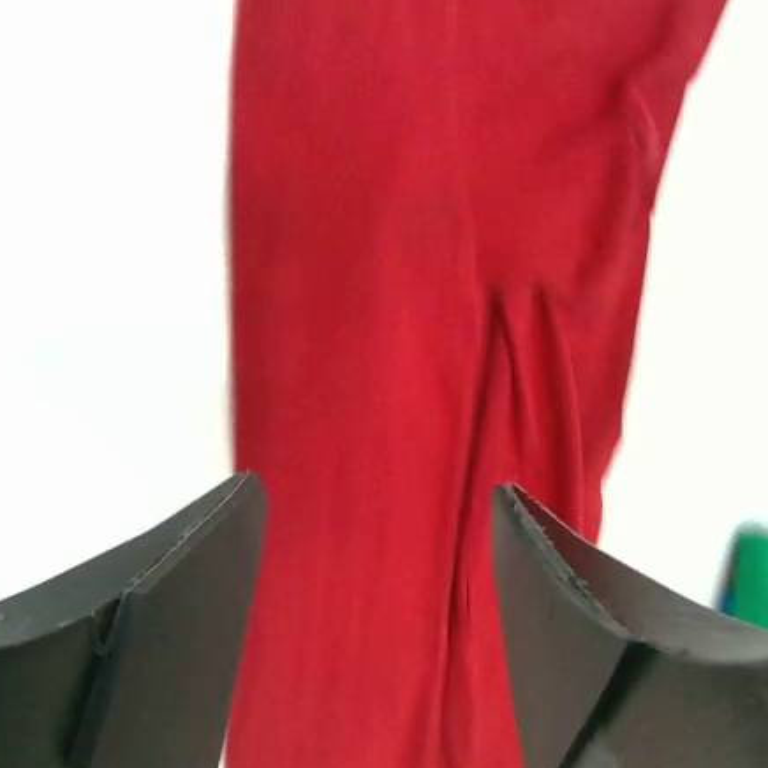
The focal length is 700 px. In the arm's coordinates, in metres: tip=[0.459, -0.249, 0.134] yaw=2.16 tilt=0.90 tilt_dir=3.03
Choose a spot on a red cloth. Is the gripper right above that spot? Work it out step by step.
Red cloth: at (450, 148)
Going straight down, the gripper lands at: (173, 394)
Gap right in the image: about 0.105 m
Gap up in the image: about 0.087 m
Image right, in the arm's axes = (cos(yaw), sin(yaw)) = (cos(2.16), sin(2.16)) = (-0.556, 0.831)
Image up, in the arm's axes = (-sin(yaw), cos(yaw)) = (-0.831, -0.556)
Move = gap right * image right + gap up * image up = 0.105 * (-0.556, 0.831) + 0.087 * (-0.831, -0.556) = (-0.131, 0.039) m
Target = tip + move = (0.459, -0.249) + (-0.131, 0.039) = (0.328, -0.210) m
Distance to move = sqrt((-0.131)^2 + 0.039^2) = 0.137 m
Lined up (within 0.02 m)? 0.137 >= 0.02, so no
